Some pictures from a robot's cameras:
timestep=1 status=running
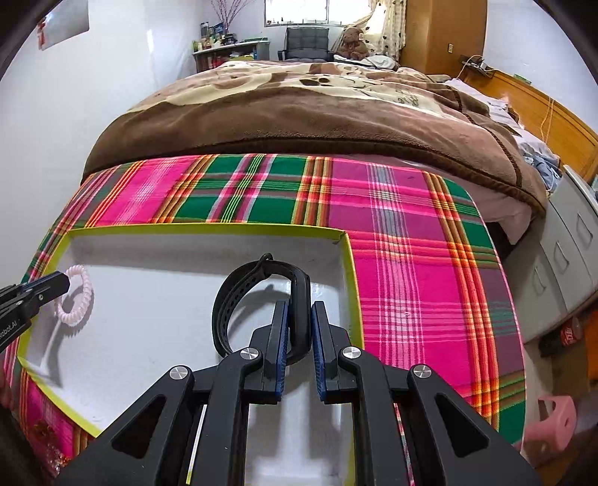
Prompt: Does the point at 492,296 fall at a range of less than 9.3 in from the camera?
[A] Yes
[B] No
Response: A

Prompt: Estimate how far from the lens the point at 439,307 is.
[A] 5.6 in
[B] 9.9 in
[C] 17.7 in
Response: A

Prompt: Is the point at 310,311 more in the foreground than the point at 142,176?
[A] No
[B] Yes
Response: B

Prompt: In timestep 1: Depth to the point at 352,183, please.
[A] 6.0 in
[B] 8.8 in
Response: B

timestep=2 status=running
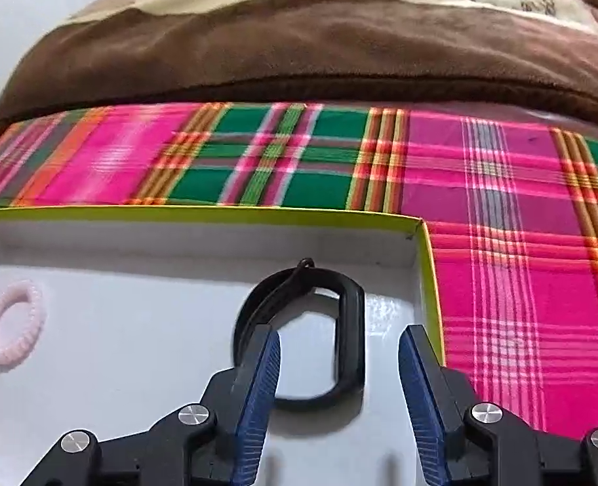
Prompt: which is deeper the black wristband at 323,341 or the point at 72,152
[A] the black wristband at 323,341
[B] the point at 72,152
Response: B

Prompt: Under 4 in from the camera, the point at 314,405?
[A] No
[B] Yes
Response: A

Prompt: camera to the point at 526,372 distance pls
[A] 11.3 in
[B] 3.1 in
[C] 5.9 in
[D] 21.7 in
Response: C

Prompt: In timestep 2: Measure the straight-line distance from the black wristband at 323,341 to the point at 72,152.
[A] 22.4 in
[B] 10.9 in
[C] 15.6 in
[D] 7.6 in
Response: B

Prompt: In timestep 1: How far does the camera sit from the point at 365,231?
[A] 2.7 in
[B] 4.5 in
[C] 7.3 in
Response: C

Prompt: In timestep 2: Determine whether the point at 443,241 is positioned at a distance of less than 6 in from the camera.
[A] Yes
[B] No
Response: B

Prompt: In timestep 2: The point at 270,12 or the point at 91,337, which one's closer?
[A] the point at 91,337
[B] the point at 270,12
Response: A

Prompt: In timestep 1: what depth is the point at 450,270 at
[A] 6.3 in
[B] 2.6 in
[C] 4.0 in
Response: A

